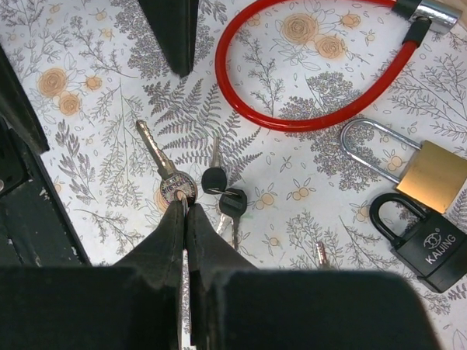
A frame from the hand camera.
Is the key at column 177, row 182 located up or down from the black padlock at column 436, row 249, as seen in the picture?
Up.
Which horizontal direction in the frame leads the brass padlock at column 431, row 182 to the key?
Left.
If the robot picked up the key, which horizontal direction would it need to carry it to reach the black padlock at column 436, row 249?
Right.
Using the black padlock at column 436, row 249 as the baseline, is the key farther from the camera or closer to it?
Closer.
